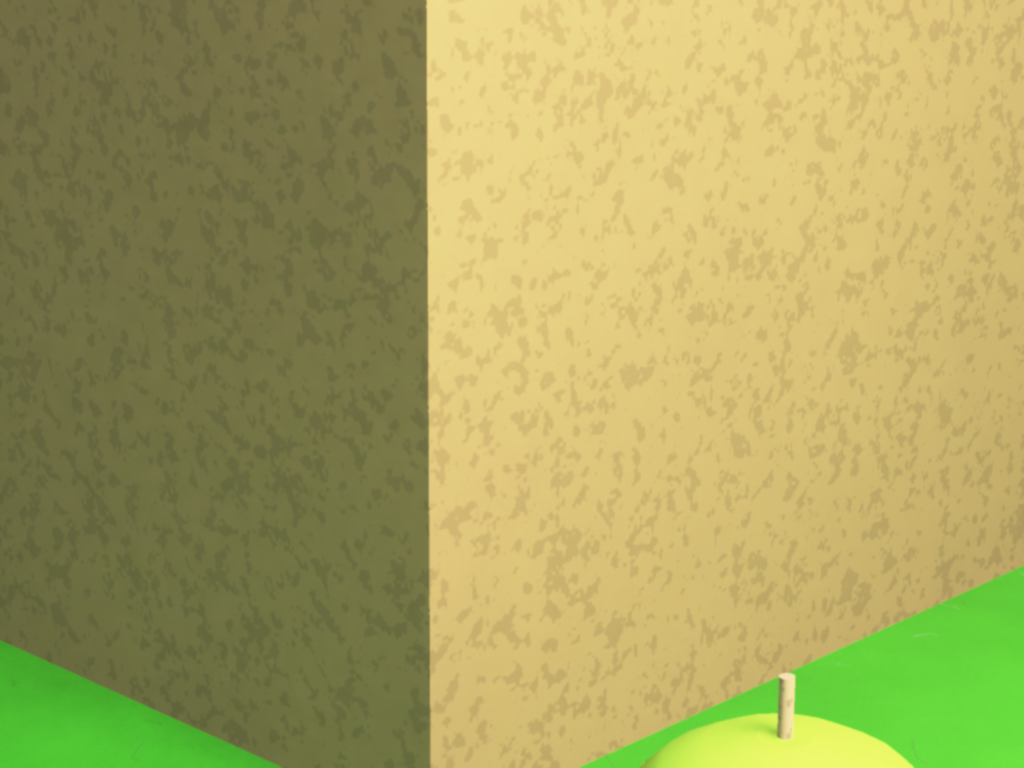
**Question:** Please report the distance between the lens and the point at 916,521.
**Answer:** 59.4 centimetres

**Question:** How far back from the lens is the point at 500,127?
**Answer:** 46.6 centimetres

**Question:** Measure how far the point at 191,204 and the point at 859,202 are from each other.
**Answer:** 14.6 centimetres

